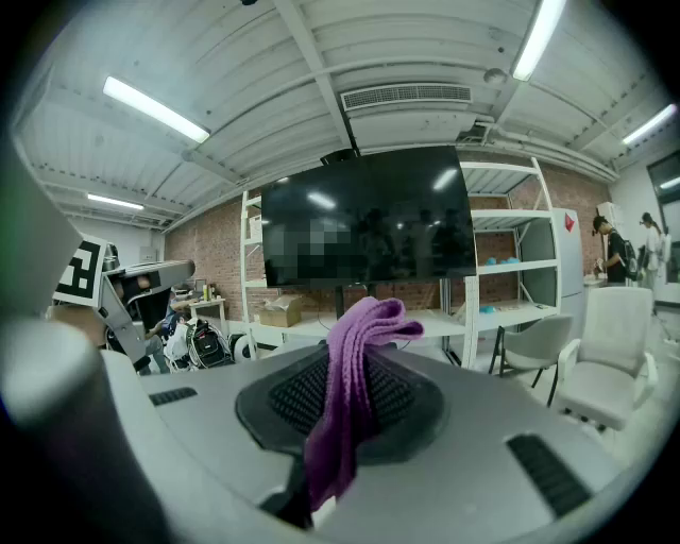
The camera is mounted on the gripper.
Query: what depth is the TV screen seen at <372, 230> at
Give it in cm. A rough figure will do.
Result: 84
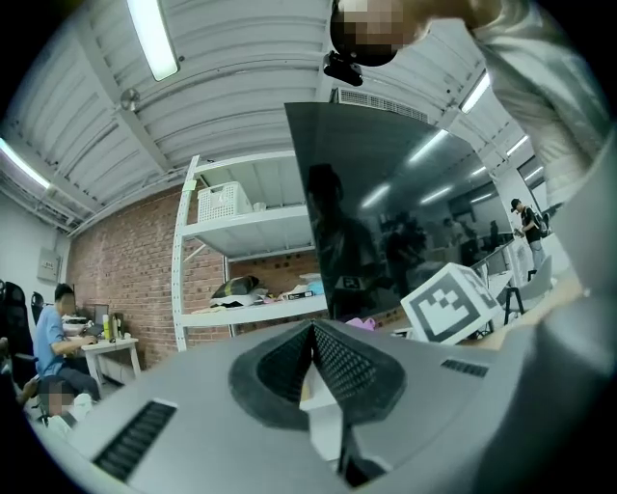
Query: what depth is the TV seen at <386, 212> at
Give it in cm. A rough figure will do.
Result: 33
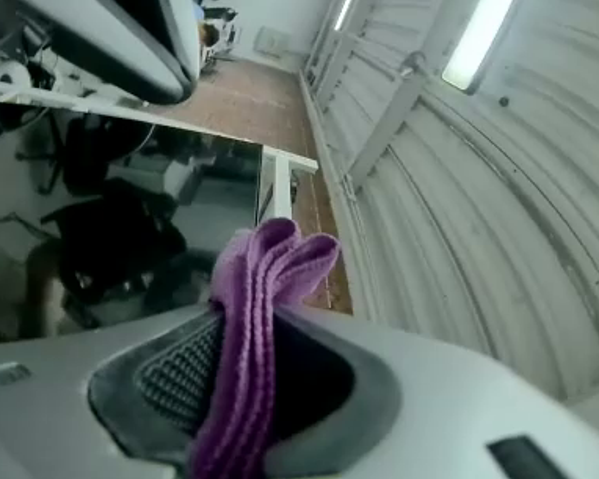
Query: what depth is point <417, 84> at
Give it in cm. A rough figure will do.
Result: 153
